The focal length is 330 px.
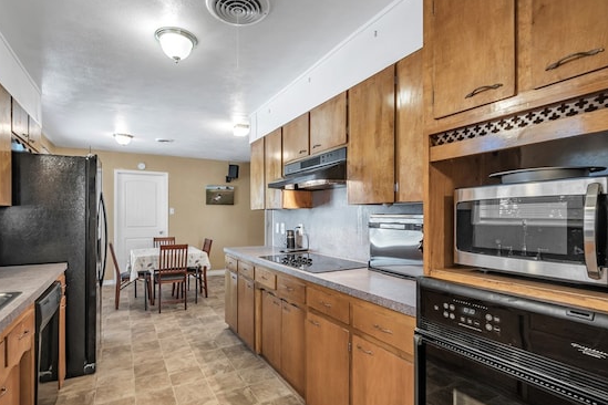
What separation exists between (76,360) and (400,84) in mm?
3138

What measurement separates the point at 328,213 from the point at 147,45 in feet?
6.44

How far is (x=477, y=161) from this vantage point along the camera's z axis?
56.8 inches

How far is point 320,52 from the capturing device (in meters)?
2.54

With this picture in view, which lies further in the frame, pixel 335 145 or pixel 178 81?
pixel 178 81

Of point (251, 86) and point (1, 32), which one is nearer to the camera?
point (1, 32)

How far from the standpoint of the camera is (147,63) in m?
2.64

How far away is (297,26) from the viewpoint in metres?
2.18

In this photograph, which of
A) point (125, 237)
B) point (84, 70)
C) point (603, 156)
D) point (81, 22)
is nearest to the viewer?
point (603, 156)

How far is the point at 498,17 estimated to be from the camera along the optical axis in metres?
1.13

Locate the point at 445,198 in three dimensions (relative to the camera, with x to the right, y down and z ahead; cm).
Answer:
(57, -1, 134)

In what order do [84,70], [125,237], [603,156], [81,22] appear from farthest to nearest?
[125,237] → [84,70] → [81,22] → [603,156]

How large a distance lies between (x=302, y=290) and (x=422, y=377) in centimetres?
100

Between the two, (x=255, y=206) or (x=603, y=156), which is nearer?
(x=603, y=156)

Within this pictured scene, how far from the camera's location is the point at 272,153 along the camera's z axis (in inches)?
133

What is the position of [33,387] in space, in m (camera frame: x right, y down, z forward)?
(-1.45, 1.00, 1.63)

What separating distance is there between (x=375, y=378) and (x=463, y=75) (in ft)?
4.39

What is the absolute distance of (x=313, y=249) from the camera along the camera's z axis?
319cm

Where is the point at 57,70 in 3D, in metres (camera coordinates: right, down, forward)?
(-2.10, -1.12, 2.69)

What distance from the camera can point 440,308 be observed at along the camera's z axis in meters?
1.20

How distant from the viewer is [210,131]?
4618 mm

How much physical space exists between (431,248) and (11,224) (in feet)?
9.74

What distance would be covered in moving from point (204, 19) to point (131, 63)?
3.14 feet
